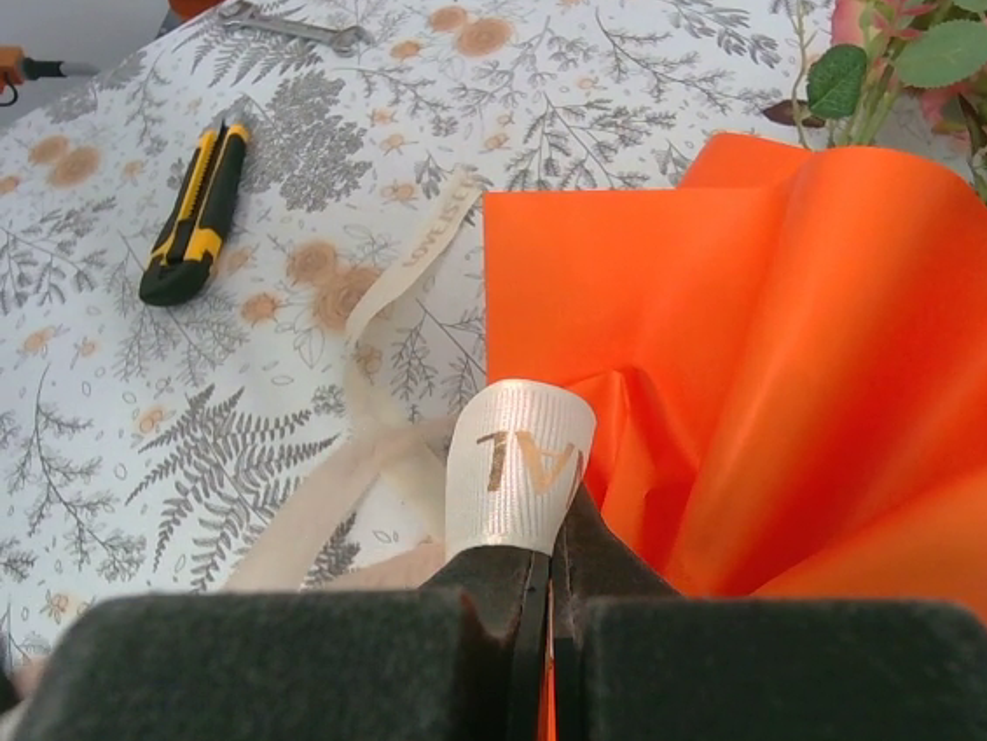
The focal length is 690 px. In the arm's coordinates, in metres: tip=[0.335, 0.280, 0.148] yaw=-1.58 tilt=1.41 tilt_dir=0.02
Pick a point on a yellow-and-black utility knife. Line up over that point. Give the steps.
Yellow-and-black utility knife: at (193, 217)
Spot straight below the gripper: (554, 485)
Error right in the image ≈ -0.245 m
Error up in the image ≈ 0.241 m
Image right, in the arm's axes = (cos(yaw), sin(yaw)) = (cos(-1.58), sin(-1.58)) = (-0.009, -1.000)
Image up, in the arm's axes = (-sin(yaw), cos(yaw)) = (1.000, -0.009)
Move = error right * image right + error up * image up = -0.245 * (-0.009, -1.000) + 0.241 * (1.000, -0.009) = (0.243, 0.243) m
Goal = tip + move = (0.335, 0.280) + (0.243, 0.243) = (0.578, 0.523) m
Distance to move = sqrt(0.243^2 + 0.243^2) = 0.344 m
Lined up before moving (within 0.02 m)? 0.344 >= 0.02, so no
